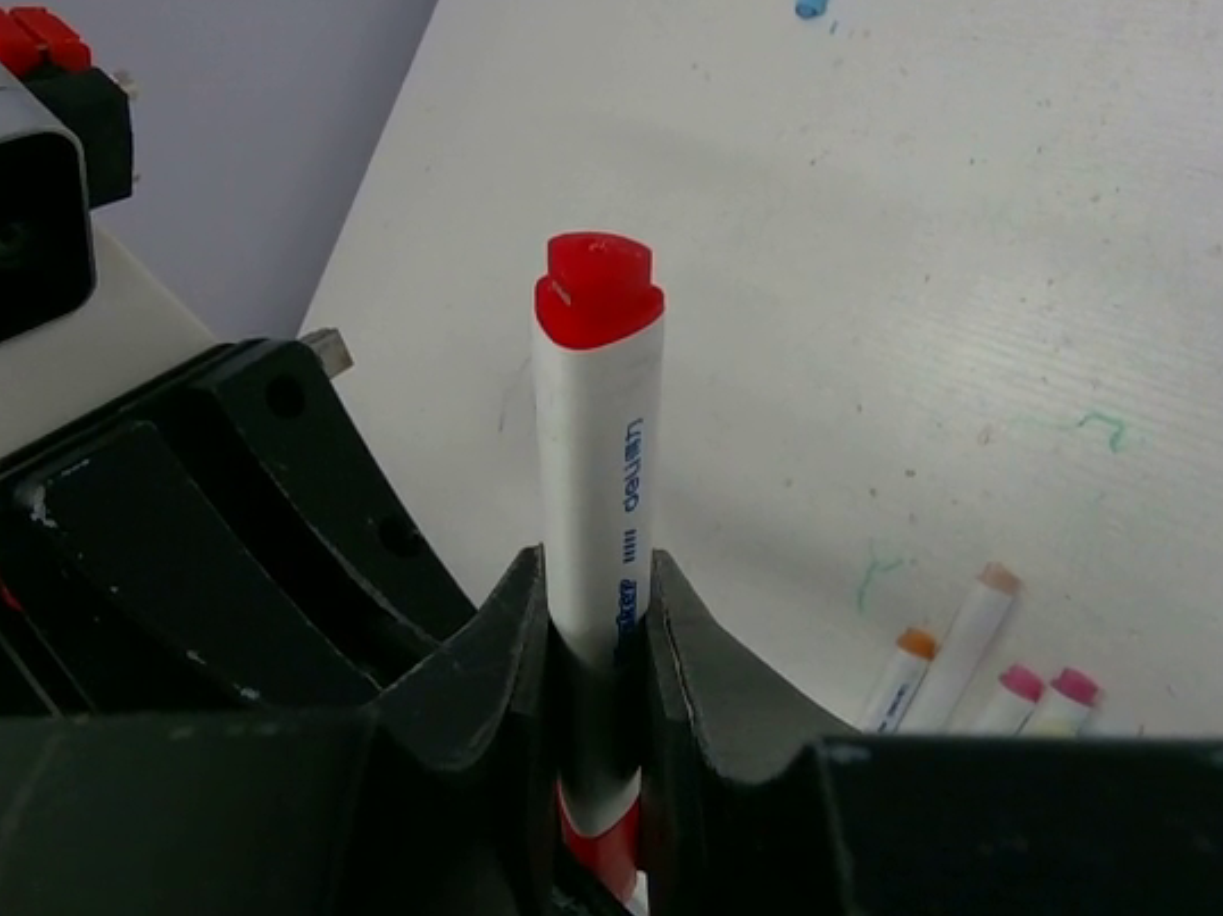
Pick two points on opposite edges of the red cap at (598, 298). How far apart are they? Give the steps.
Physical span ≈ 1.1 cm
Edges: (598, 232), (598, 346)
Span in the image = 346 − 232 = 114 px
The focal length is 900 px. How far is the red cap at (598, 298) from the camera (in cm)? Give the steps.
Distance from the camera = focal length × physical span ÷ span in the image = 900 × 1.1 ÷ 114 = 8.7 cm
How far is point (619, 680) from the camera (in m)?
0.112
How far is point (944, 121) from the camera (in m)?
0.343
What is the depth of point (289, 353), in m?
0.162
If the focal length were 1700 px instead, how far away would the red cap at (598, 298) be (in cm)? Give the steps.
Distance from the camera = focal length × physical span ÷ span in the image = 1700 × 1.1 ÷ 114 = 16.4 cm
